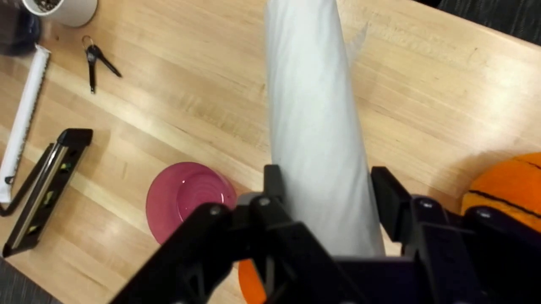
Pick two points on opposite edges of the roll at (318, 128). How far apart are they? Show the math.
True size ≈ 4.7 cm
Endpoints: (270, 138), (359, 121)
Apparent size = √((359 - 270)² + (138 - 121)²) = 91 px
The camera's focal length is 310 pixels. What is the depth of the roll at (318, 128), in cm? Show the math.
Distance = focal length × true size / apparent size = 310 × 4.7 / 91 = 16.0 cm
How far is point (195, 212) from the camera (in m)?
0.116
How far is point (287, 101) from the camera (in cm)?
16.3
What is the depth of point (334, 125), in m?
0.154
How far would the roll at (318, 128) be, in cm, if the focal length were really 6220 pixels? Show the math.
Distance = focal length × true size / apparent size = 6220 × 4.7 / 91 = 321.3 cm
